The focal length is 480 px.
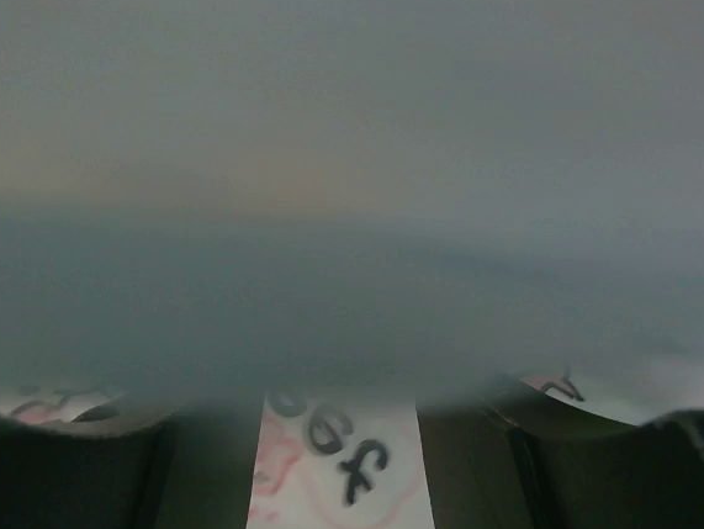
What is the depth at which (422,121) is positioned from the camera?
24.5 cm

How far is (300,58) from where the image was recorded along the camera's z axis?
0.842 feet

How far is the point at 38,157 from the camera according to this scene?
28.1cm

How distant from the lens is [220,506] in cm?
8.8

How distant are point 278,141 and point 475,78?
104 millimetres

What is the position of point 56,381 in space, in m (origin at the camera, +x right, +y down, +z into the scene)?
(-0.156, 0.061, 0.250)

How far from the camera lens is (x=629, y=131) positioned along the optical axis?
227mm

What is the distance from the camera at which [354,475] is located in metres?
0.23

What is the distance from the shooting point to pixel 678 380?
20.2 cm

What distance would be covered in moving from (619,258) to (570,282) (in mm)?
24

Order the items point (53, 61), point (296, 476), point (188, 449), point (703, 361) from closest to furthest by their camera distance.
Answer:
1. point (188, 449)
2. point (703, 361)
3. point (296, 476)
4. point (53, 61)

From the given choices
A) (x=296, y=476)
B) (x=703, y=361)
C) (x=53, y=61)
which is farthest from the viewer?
(x=53, y=61)

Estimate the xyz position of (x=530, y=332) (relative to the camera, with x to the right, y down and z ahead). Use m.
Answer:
(0.081, 0.031, 0.223)

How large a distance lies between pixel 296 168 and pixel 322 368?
0.336 ft

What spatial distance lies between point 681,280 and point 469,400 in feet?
0.56

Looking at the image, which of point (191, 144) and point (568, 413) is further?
point (191, 144)

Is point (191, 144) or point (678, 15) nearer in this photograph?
point (678, 15)

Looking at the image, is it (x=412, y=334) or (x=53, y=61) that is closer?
(x=412, y=334)

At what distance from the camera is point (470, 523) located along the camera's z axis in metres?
0.08

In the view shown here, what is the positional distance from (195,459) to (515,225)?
0.630 ft

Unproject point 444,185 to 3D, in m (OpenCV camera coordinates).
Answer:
(0.044, -0.038, 0.239)

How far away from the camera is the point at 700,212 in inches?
8.33

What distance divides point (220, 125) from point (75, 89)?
9.5cm
